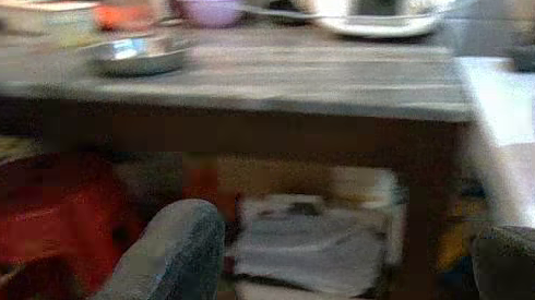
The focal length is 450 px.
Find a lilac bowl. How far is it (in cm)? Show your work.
Pixel: (214, 10)
Opposite edges: (183, 10), (241, 10)
Apparent size = 241 - 183 = 58 px
True size ≈ 13.1 cm
Distance = focal length · true size / apparent size = 450 · 13.1 / 58 = 101.6 cm
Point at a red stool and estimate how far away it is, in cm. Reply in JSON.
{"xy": [49, 212], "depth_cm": 85.4}
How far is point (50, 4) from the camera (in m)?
0.92
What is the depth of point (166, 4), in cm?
111.3
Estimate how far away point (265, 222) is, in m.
1.13
